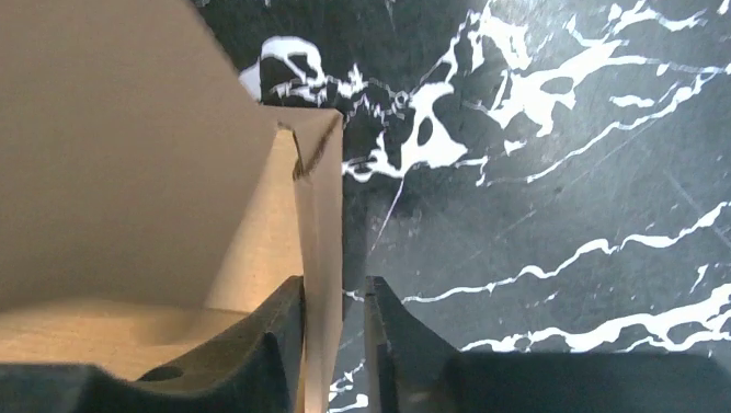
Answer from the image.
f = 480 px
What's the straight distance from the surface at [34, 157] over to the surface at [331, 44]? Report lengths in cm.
around 12.5 centimeters
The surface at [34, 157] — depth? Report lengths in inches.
around 7.1 inches
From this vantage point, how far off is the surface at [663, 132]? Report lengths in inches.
around 5.9 inches
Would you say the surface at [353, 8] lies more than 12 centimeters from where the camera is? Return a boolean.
true
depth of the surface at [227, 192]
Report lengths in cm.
around 17.1 centimeters
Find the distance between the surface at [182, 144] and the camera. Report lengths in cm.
around 16.7 centimeters
